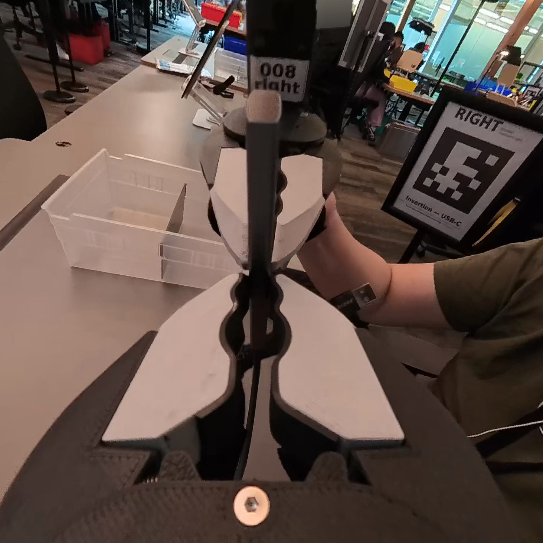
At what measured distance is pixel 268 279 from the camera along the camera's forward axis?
13.1 centimetres

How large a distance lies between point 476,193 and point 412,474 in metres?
0.856

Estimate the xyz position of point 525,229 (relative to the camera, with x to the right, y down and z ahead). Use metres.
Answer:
(1.271, -0.195, 1.578)

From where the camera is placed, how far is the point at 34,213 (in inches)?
19.93

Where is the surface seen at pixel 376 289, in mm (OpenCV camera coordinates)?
(151, 30, 437)

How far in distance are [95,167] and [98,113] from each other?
2.180 feet

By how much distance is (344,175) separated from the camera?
3.259 meters

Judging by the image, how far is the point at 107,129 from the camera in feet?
3.018

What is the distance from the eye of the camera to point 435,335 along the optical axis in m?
1.683

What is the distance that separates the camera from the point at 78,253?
41.8 centimetres

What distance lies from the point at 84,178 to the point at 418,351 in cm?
72.1

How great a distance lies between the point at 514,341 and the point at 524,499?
0.542 ft

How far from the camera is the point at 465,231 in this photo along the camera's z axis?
31.21 inches

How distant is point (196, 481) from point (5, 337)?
0.408 meters

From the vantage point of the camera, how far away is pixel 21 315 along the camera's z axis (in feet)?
1.168

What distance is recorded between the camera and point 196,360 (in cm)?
8.0

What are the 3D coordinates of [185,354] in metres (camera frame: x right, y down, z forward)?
(-0.025, 0.024, 0.082)
